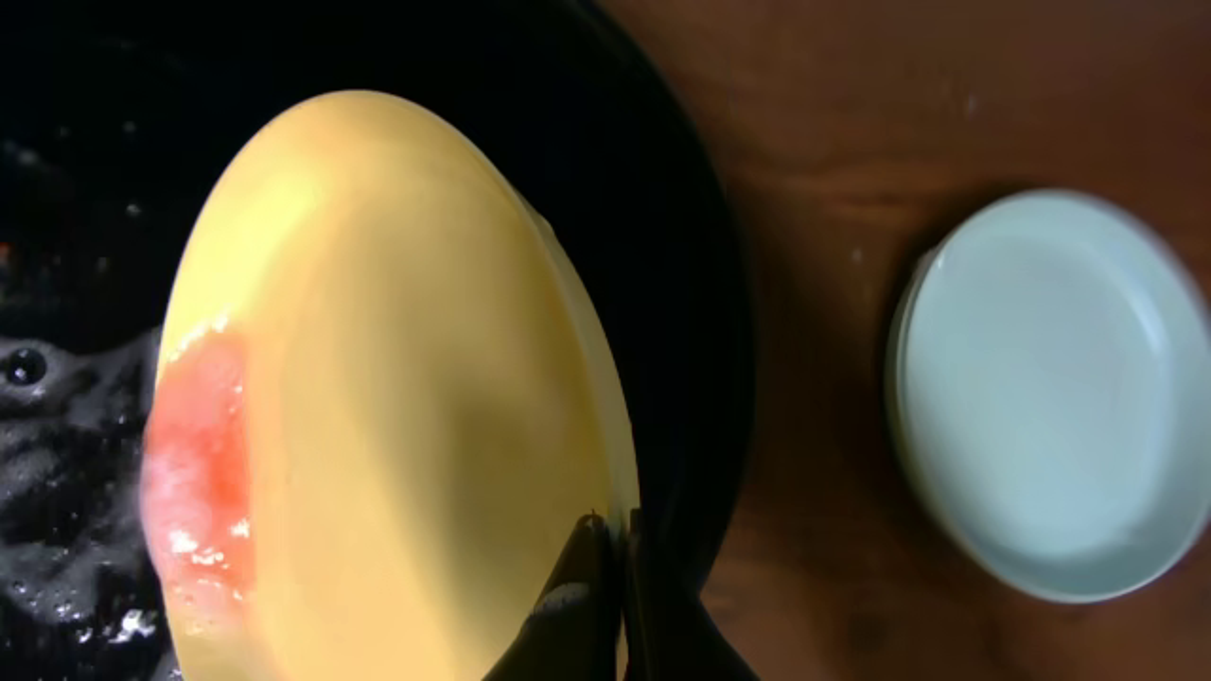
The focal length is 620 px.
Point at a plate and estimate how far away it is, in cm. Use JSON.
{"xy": [1049, 367], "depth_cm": 30.7}
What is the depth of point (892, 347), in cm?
28.8
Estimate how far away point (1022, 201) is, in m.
0.309
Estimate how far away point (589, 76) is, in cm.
26.6
